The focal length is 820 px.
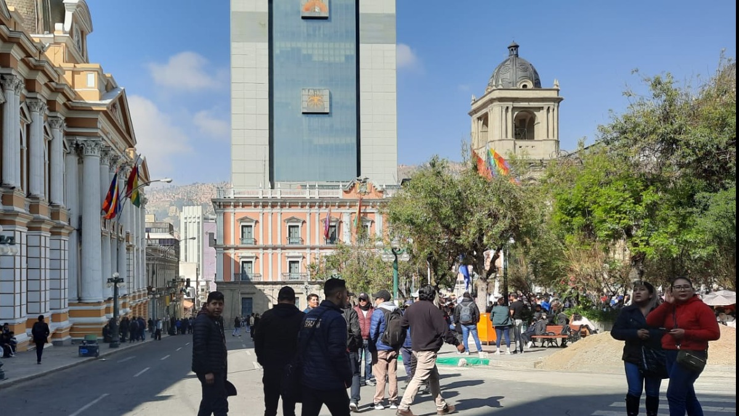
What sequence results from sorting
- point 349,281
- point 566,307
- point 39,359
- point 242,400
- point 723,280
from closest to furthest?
1. point 242,400
2. point 39,359
3. point 723,280
4. point 566,307
5. point 349,281

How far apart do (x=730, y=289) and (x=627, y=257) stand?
15.5 ft

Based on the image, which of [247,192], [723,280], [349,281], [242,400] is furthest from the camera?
[247,192]

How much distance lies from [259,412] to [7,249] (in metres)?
9.81

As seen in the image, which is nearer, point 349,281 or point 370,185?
point 349,281

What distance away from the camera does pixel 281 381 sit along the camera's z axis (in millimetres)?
9758

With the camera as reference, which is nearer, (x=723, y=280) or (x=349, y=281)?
(x=723, y=280)

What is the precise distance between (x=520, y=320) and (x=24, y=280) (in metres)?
18.9

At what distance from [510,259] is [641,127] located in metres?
22.7

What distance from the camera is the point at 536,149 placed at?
77.1m

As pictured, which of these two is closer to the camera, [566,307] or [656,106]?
[656,106]

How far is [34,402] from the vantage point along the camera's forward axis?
50.0 ft

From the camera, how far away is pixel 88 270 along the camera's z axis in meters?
41.0

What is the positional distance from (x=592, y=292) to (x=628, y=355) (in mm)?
21404

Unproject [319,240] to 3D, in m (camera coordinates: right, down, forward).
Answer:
(-4.47, 2.95, 74.31)

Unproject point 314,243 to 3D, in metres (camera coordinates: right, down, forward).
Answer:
(-4.91, 3.16, 74.25)

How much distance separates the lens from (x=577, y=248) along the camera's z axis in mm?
29766

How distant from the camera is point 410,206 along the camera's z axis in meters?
31.1

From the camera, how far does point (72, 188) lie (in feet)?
133

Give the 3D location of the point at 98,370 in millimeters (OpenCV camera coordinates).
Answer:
(-7566, 4534, 22969)

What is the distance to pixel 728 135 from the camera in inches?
921

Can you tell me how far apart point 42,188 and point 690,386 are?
30.0 metres

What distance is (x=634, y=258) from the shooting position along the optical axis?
28.2 m
